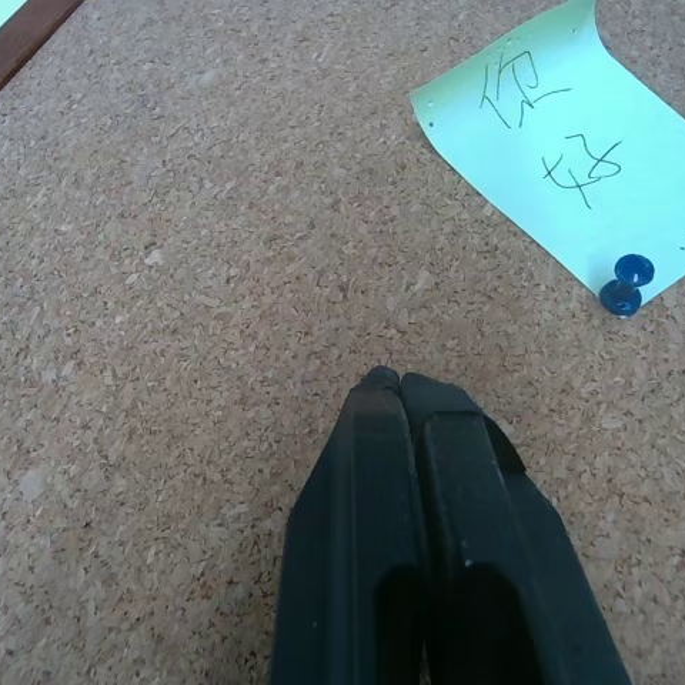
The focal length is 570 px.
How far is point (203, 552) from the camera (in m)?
0.097
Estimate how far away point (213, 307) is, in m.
0.122
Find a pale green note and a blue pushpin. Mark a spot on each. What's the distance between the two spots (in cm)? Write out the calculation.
Pale green note: at (545, 124), depth ≈ 14.0 cm
Blue pushpin: at (622, 298), depth ≈ 11.1 cm
Offset in the image plane ≈ 4.7 cm
Depth offset = 14.0 − 11.1 = 2.9 cm
Distance = √(offset in the image plane² + depth offset²) = √(4.7² + 2.9²) = 5.5 cm
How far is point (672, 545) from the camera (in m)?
0.091
